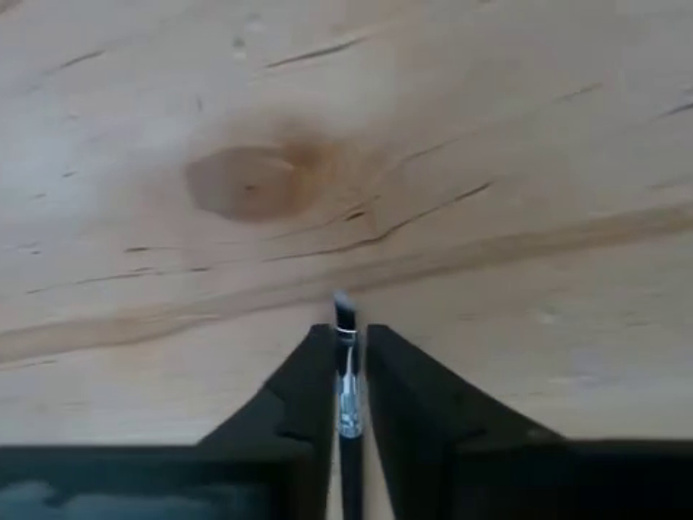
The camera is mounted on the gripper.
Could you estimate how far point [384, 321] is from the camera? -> 9.3 cm
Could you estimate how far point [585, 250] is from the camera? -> 8.4 cm
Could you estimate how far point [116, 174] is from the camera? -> 9.0 cm
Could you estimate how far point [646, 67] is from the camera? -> 7.1 cm
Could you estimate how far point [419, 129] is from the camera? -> 7.9 cm
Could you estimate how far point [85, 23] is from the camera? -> 8.0 cm
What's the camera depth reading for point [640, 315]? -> 8.7 cm
